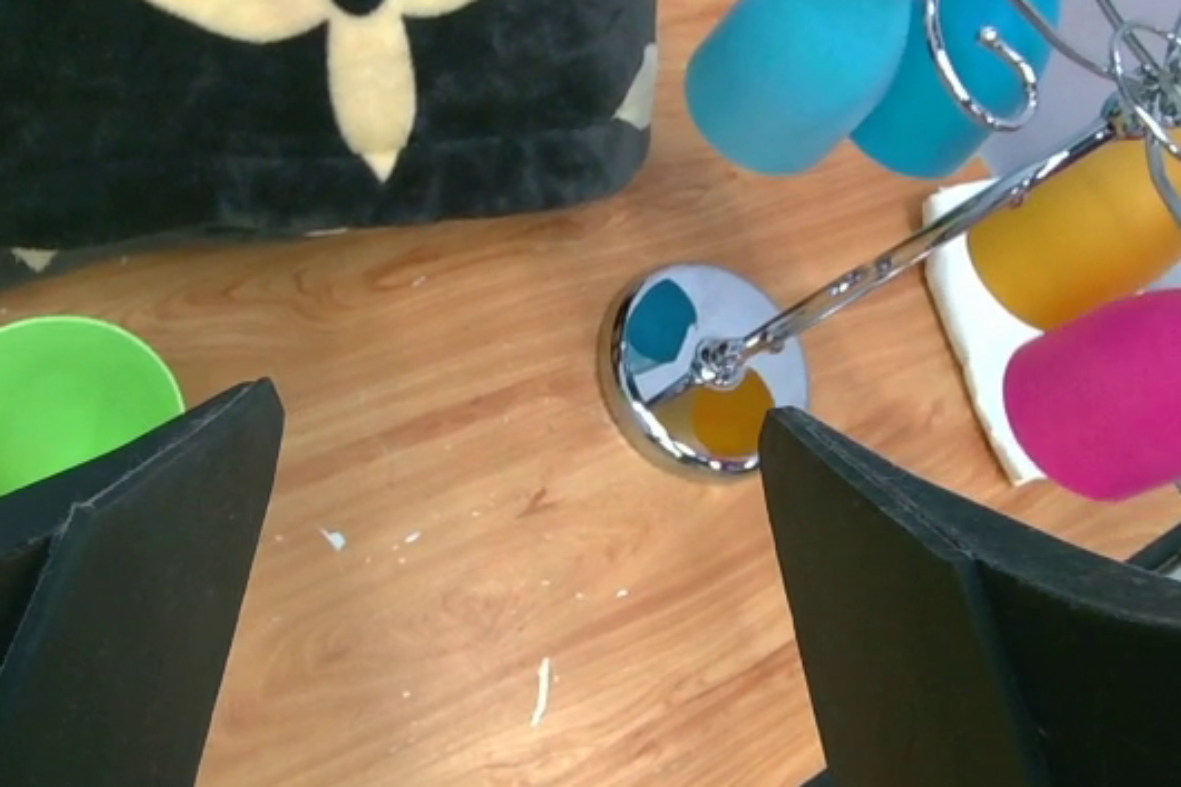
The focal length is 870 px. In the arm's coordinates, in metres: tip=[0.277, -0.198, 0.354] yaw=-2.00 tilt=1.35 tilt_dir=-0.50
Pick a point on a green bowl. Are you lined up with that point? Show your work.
Green bowl: at (41, 395)
Going straight down, the gripper lands at: (309, 626)
Error right in the image ≈ -0.123 m
Error up in the image ≈ 0.064 m
Image right, in the arm's axes = (cos(yaw), sin(yaw)) = (cos(-2.00), sin(-2.00)) = (-0.416, -0.909)
Image up, in the arm's axes = (-sin(yaw), cos(yaw)) = (0.909, -0.416)
Move = error right × image right + error up × image up = -0.123 × (-0.416, -0.909) + 0.064 × (0.909, -0.416) = (0.109, 0.085) m
Target = tip + move = (0.277, -0.198) + (0.109, 0.085) = (0.386, -0.113) m
Length of the move = √(0.109² + 0.085²) = 0.138 m
Lined up (within 0.02 m)? 0.138 ≥ 0.02, so no
